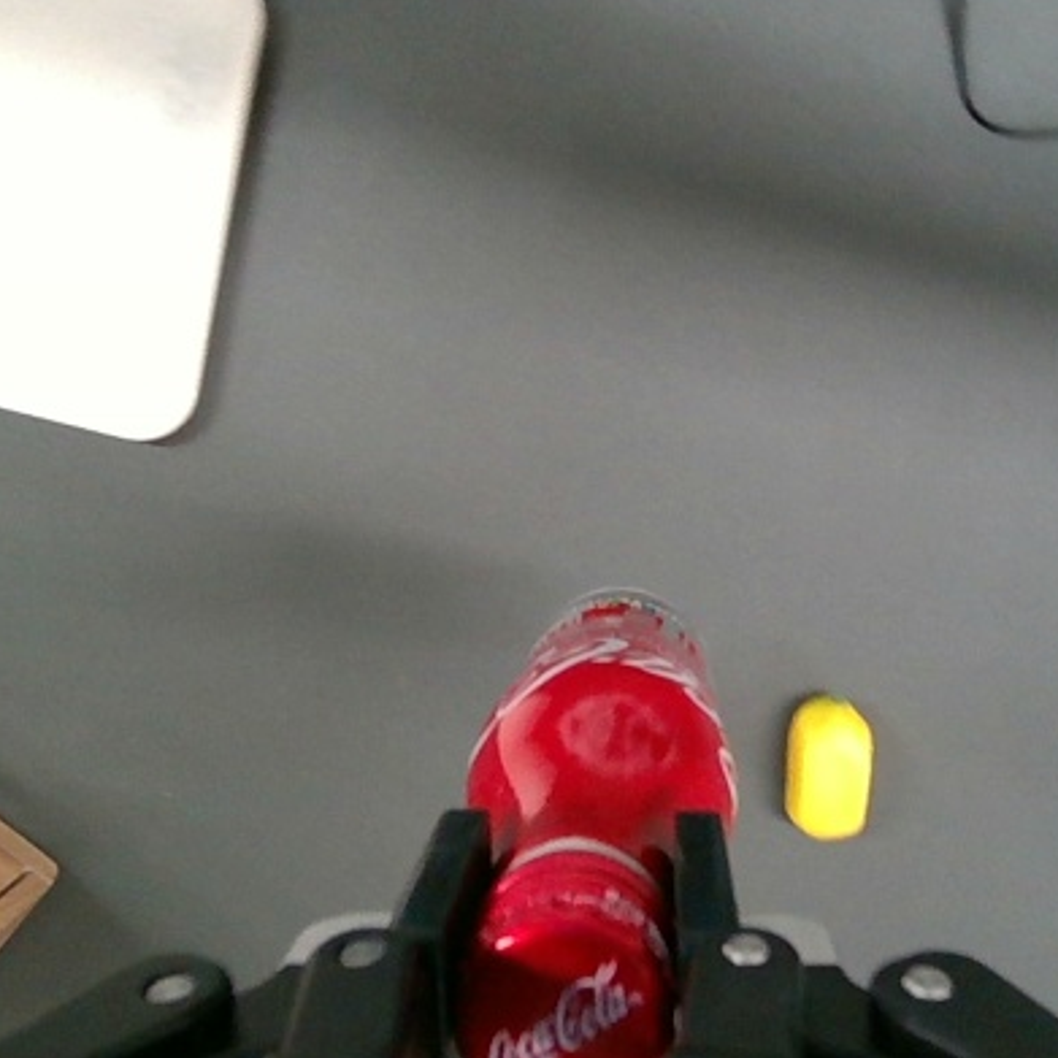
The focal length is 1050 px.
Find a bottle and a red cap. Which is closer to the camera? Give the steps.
Bottle: pixel (599, 748), depth: about 16.1 cm
Red cap: pixel (569, 970), depth: about 11.7 cm
Comparison: 11.7 < 16.1
Closer: red cap
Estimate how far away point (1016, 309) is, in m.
0.57
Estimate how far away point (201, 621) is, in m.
0.61
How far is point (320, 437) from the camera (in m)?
0.59
